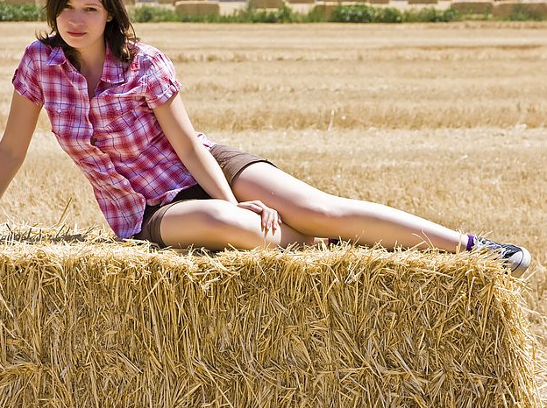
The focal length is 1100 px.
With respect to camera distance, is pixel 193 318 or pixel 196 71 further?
pixel 196 71

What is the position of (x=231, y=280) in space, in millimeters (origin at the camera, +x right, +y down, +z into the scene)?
(-148, 273, 3912)

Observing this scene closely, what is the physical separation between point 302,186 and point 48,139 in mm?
8358

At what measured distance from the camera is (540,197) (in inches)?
342

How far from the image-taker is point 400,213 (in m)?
4.17

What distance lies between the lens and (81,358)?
13.3ft

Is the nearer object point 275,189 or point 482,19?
point 275,189

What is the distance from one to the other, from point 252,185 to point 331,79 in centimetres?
1487

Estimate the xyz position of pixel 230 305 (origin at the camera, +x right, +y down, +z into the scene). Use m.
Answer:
(-0.16, 0.36, 3.94)

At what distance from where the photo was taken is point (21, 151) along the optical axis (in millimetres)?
4424

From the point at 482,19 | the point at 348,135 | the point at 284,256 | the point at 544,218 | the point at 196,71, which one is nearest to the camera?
the point at 284,256

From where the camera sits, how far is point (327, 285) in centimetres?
391

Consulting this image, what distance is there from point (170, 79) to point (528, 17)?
3881 centimetres

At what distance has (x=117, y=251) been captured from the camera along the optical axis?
3962mm

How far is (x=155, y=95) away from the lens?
4.25 meters

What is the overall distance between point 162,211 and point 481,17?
128 ft

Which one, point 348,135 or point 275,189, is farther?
point 348,135

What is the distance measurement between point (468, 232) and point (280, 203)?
3.58m

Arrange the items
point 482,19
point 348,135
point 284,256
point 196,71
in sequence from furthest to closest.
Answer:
1. point 482,19
2. point 196,71
3. point 348,135
4. point 284,256

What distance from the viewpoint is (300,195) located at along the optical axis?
4218 mm

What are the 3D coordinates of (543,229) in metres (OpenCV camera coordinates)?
(1.90, 0.18, 7.66)

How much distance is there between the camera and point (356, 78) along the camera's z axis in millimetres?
19456

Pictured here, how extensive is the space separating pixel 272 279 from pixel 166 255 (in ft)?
1.28
